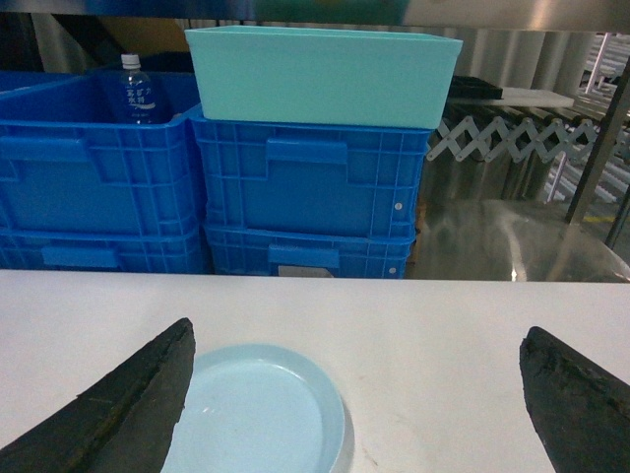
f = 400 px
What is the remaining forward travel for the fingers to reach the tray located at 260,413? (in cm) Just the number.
16.3
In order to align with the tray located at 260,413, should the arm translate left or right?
left
